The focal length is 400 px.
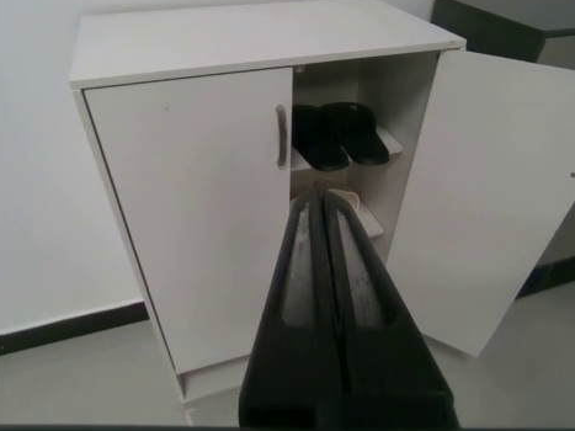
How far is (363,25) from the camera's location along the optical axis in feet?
1.844

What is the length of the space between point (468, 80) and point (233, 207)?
14.28 inches

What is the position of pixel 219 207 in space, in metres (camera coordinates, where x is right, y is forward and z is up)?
(-0.094, 0.560, 0.011)

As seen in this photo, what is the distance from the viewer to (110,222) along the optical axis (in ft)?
2.706

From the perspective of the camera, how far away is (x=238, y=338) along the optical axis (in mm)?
771

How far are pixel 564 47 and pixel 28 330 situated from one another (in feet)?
3.876

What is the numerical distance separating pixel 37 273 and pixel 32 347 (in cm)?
23.4

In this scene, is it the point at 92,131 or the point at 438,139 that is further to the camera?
the point at 438,139

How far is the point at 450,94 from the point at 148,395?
33.58 inches

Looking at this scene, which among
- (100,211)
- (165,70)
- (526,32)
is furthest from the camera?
(100,211)

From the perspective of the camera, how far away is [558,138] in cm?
53.1

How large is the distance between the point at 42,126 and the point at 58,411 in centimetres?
61.1

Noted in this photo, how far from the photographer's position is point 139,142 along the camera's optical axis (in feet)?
1.516

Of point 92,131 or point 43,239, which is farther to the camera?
point 43,239

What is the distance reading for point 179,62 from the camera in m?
0.438

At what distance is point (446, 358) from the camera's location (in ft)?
3.239

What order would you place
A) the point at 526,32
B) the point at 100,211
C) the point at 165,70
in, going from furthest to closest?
the point at 100,211
the point at 526,32
the point at 165,70

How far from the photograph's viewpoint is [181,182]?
0.514 m

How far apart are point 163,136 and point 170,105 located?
0.125ft

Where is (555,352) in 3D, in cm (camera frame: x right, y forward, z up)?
(68.7, 102.2, -35.2)

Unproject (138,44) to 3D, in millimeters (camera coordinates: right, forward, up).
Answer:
(-178, 482, 203)

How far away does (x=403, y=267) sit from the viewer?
78.9 cm

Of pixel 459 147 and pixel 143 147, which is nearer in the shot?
pixel 143 147
